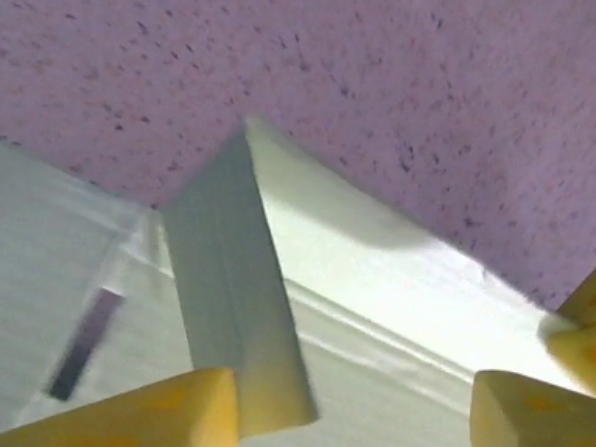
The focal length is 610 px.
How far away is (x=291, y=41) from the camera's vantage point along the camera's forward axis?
0.755 feet

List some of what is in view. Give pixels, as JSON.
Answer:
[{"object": "card", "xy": [377, 320]}]

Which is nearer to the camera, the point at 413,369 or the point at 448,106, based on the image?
the point at 413,369

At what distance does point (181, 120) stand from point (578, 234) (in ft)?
0.535

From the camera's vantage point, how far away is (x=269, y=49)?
224mm

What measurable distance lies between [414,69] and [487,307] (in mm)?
154

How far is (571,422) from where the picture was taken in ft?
0.236

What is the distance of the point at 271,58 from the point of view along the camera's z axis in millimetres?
222

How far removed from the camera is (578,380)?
11.2cm

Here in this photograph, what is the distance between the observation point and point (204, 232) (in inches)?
4.27

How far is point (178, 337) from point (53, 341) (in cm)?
3.0

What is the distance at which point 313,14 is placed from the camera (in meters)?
0.241

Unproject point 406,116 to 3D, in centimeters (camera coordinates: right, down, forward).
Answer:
(4.3, -4.3, 23.5)

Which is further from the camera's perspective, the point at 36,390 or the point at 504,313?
the point at 36,390

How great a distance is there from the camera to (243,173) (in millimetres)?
97

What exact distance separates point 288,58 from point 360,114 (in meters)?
0.034

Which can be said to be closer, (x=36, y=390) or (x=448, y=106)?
(x=36, y=390)

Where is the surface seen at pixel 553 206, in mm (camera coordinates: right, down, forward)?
(106, -7, 243)
